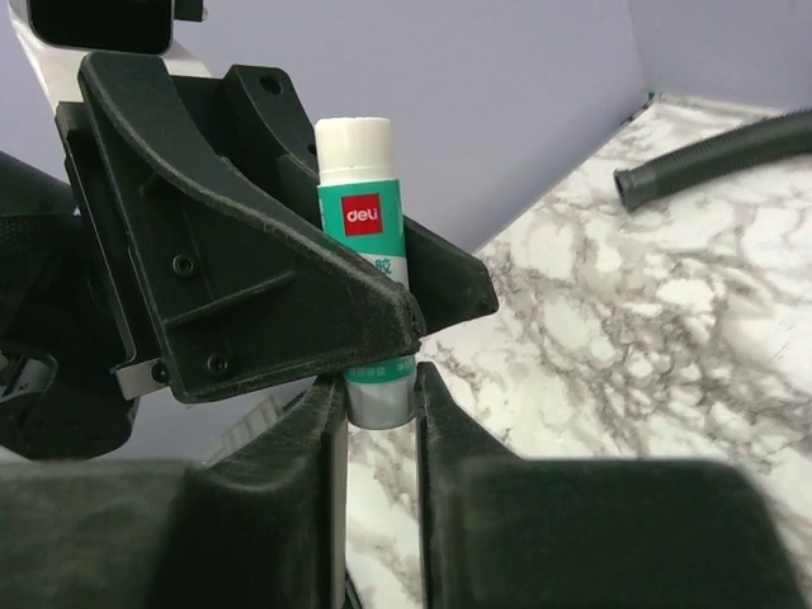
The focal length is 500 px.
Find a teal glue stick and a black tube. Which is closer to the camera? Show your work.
Teal glue stick: at (359, 187), depth ≈ 11.4 cm
Black tube: at (768, 140), depth ≈ 54.5 cm
Compare the depths: 11.4 < 54.5
Closer to the camera: teal glue stick
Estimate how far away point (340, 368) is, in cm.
11.2
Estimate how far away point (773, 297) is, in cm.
46.9
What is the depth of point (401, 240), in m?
0.119
